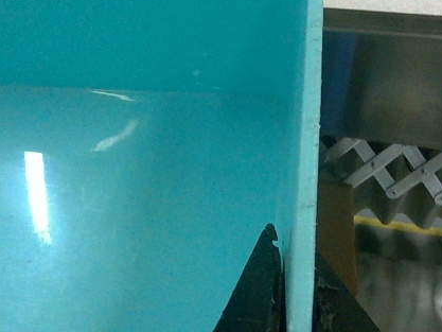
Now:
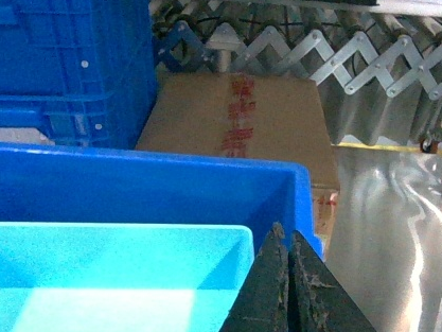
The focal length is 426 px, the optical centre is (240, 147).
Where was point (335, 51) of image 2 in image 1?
[375, 152]
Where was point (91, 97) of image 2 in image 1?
hidden
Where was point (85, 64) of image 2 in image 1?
hidden
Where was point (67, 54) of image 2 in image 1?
hidden
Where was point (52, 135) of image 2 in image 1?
hidden
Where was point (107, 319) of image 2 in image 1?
out of view
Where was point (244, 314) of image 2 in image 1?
on the gripper
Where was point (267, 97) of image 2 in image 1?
hidden
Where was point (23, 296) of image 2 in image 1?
out of view
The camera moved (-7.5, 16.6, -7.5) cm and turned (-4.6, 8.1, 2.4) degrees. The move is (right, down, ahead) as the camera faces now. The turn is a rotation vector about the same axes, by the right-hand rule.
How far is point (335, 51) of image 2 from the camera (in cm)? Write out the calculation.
In image 1: (375, 152)
Lens distortion: small
With the camera's turn undone = (375, 152) rotated by (4.6, -8.1, -2.4) degrees = (311, 114)
Shift in y = 114 − 51 = 63 px
Pixels from centre = 114 − 147 = -33 px
Depth = (focal length × move down − pixels from centre × move ahead) ÷ shift = (426 × 16.6 − (-33) × (-7.5)) ÷ 63 = (7071.6 − 247.5) ÷ 63 = 6824.1 ÷ 63 = 108.3 cm
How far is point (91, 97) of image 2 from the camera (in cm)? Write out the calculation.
In image 1: hidden, so can't triangulate
Estimated depth ≈ 65.2 cm
